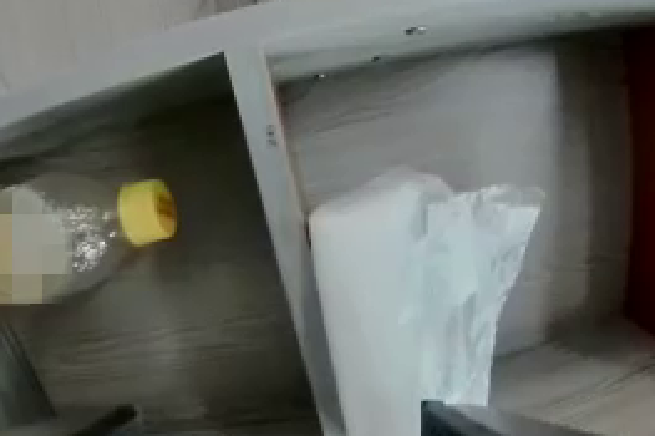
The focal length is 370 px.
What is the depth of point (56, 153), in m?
0.249
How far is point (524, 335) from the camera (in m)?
0.275
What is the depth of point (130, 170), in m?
0.253
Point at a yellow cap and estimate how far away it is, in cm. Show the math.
Location: (148, 213)
Endpoints: (141, 183), (153, 242)
Apparent size = sqrt((153 - 141)**2 + (242 - 183)**2) = 60 px
Physical size ~ 2.7 cm
Distance = focal length * physical size / apparent size = 370 * 2.7 / 60 = 16.7 cm
